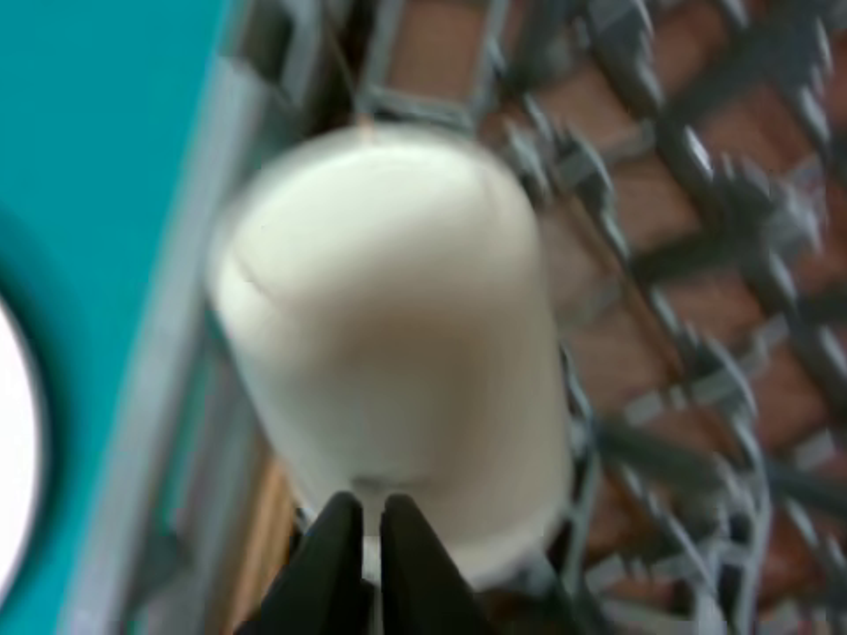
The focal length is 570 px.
how far to strafe and how far to raise or lower to aim at the white cup seen at (387, 214) Answer: 0.003 m right, then 0.046 m up
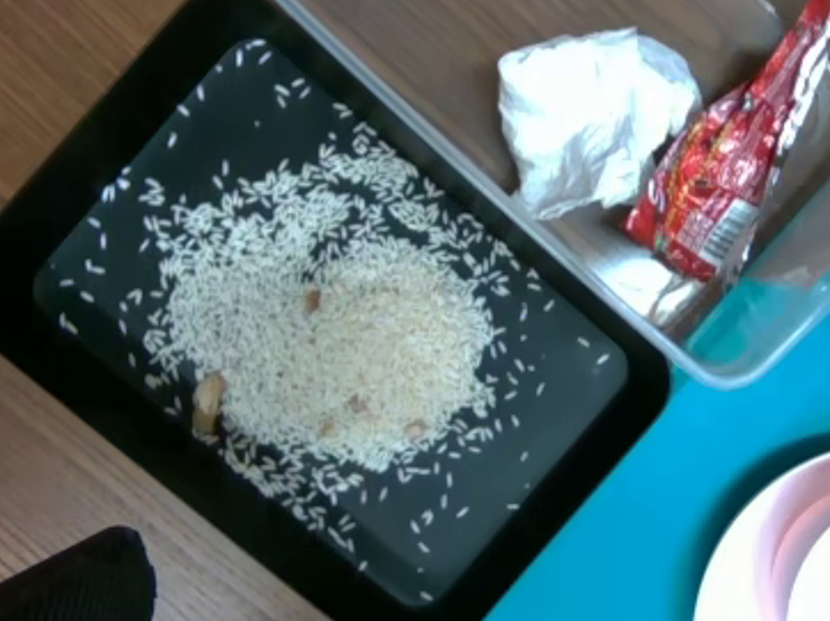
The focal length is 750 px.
how far to strafe and how far to raise or lower to aim at the black tray seen at (409, 603) Answer: 0.051 m left, then 0.220 m down
